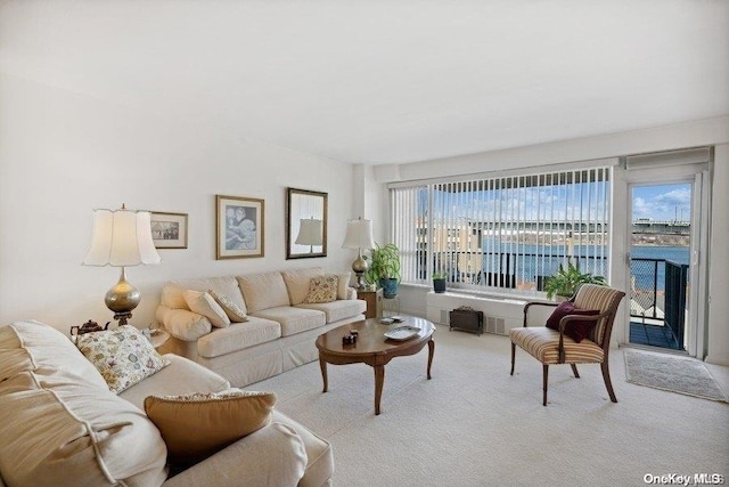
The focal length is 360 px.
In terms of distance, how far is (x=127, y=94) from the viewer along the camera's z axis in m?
3.03

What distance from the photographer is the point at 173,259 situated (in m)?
3.72

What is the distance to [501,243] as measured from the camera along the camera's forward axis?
525 cm

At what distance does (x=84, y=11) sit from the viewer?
6.21 ft

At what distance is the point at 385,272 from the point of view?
5797 millimetres

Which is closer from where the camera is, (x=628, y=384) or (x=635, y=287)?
(x=628, y=384)

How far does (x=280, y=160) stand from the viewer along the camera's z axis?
15.7 feet

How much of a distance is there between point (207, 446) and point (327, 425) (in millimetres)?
1535

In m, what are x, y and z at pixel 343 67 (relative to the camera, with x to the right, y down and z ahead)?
(-0.15, -1.22, 2.52)

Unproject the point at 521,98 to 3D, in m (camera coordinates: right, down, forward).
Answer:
(1.32, -1.22, 3.06)

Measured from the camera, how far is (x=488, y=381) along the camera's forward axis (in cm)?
331

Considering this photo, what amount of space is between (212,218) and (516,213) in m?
4.02

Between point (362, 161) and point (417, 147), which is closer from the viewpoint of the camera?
point (417, 147)

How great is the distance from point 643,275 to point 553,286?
3.87ft

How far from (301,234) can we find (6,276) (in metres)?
2.93

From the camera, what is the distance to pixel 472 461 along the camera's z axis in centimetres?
215

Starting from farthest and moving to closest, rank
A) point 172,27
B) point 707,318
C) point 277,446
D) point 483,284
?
point 483,284 > point 707,318 > point 172,27 > point 277,446

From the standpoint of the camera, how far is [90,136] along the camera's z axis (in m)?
3.12

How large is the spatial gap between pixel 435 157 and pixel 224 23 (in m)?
3.96

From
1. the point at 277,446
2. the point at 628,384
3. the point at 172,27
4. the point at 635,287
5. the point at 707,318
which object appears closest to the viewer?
the point at 277,446

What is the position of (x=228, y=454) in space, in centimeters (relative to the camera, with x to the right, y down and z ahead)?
(-43, 67, 115)

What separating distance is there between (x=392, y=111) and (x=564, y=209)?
2848 mm

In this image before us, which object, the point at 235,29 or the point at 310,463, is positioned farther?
the point at 235,29
